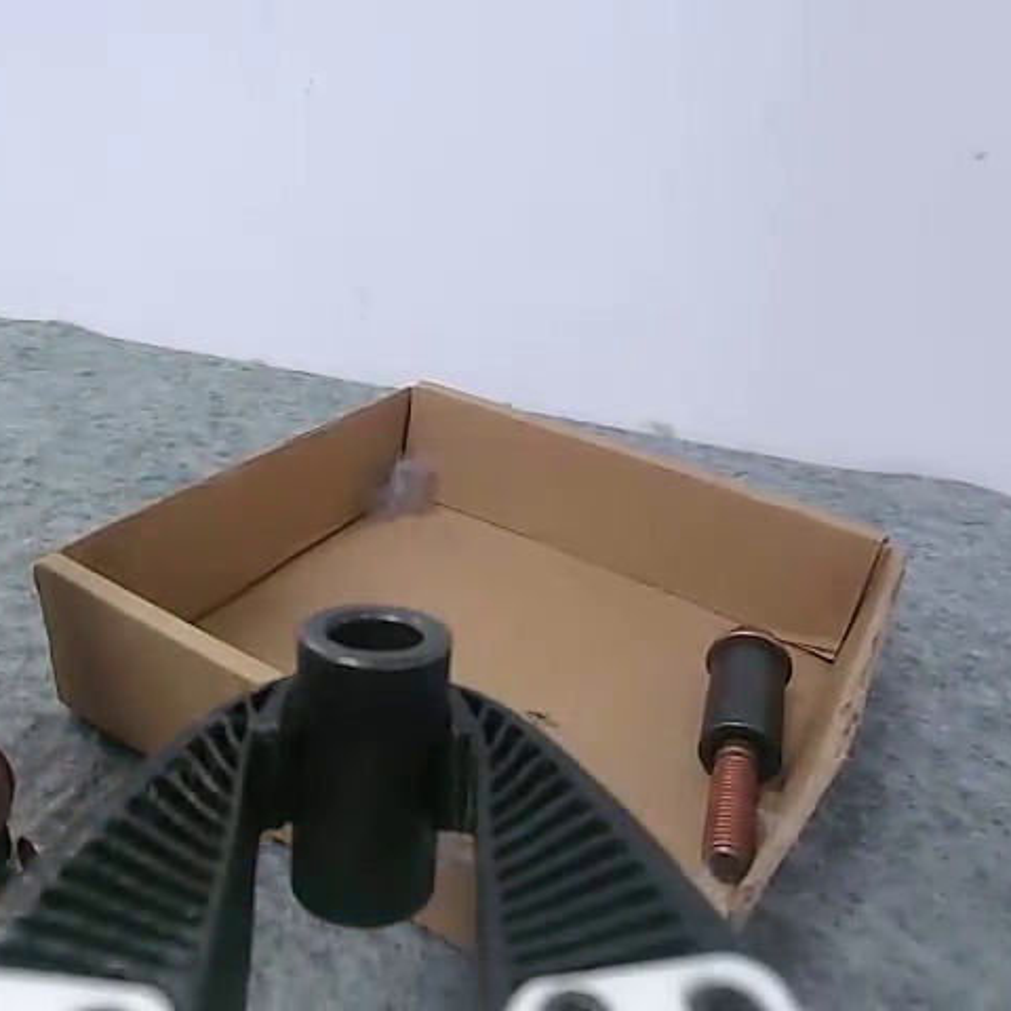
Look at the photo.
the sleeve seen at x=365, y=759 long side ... 3.9 centimetres
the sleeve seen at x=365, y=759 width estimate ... 1.9 centimetres
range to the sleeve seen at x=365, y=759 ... 11.2 centimetres
